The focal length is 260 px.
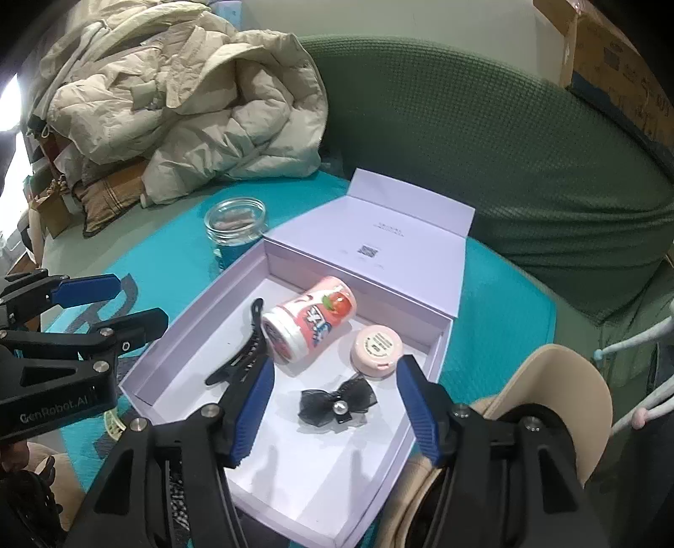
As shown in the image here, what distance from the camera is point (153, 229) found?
397 millimetres

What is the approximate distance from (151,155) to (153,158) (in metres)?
0.063

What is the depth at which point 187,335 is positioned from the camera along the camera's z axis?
223 millimetres

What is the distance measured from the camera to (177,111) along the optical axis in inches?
13.72

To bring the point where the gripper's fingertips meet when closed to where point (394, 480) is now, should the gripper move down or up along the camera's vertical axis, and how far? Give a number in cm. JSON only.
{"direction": "down", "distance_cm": 8.8}

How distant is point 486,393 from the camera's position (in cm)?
22.6

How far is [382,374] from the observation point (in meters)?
0.233

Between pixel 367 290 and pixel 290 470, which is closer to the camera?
pixel 290 470

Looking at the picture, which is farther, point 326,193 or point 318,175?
point 318,175

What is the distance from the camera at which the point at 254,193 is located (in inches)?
17.98

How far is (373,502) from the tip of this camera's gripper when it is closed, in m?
0.112

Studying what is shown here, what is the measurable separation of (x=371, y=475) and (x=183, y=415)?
0.182 m

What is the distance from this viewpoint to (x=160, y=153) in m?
0.417

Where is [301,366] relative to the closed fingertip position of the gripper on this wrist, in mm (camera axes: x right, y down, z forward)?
(-32, 37, 117)

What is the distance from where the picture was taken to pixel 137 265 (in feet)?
1.078

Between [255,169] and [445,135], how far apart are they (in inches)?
14.20

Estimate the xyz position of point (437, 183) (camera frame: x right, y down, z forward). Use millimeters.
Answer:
(186, -194, 410)

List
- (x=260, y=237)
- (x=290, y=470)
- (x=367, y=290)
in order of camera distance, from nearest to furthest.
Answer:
1. (x=290, y=470)
2. (x=367, y=290)
3. (x=260, y=237)

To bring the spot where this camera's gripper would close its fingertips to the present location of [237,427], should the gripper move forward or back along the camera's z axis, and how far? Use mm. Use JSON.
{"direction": "back", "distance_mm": 57}

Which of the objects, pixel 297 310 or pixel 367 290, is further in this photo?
pixel 367 290

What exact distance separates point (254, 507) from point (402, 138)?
542 mm

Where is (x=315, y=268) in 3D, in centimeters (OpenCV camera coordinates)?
(-1.9, -2.4, 27.4)

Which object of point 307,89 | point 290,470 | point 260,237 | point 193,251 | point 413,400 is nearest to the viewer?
point 413,400

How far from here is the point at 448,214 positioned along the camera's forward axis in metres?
0.391

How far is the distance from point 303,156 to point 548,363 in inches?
19.61

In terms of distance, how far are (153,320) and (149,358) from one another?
0.334 ft

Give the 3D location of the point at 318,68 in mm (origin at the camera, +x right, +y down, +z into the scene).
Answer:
(-31, -458, 387)
